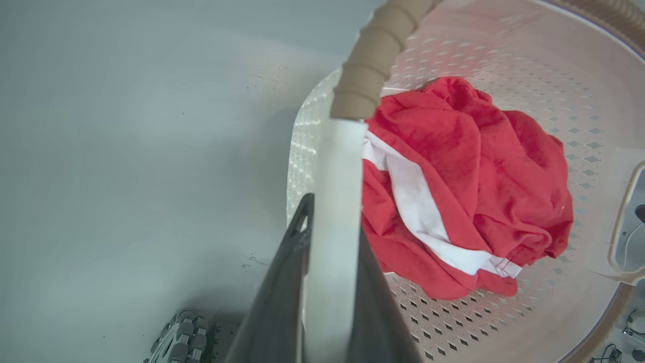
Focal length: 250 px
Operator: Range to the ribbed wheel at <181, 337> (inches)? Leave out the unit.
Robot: 11.5
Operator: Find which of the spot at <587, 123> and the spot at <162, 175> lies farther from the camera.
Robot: spot at <162, 175>
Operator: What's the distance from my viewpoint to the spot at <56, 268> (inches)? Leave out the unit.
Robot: 11.8
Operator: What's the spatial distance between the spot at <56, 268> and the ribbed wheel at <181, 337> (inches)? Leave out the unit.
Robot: 7.7
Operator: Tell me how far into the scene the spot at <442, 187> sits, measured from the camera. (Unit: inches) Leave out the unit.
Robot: 6.2
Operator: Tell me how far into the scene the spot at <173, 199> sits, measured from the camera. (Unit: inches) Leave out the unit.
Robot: 13.0
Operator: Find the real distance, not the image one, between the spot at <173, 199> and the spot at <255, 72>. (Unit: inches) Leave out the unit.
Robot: 8.1
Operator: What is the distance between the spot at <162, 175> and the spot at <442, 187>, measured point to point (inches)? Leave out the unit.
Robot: 13.1
